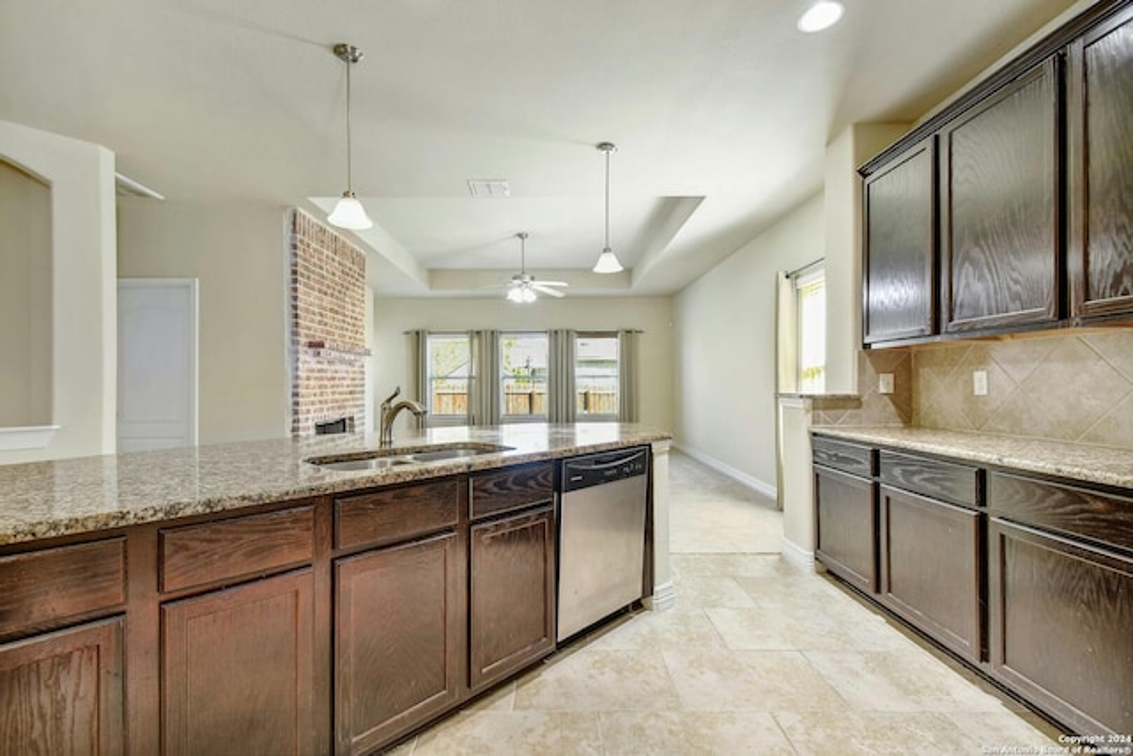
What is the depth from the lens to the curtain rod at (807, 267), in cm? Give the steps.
Opposite edges: (784, 276), (825, 258)
True size across the view ≈ 37.6 cm
Apparent size = √((825 − 784)² + (276 − 258)²) = 45 px
Focal length ≈ 500 px
Distance = focal length × true size ÷ apparent size = 500 × 37.6 ÷ 45 = 417.8 cm
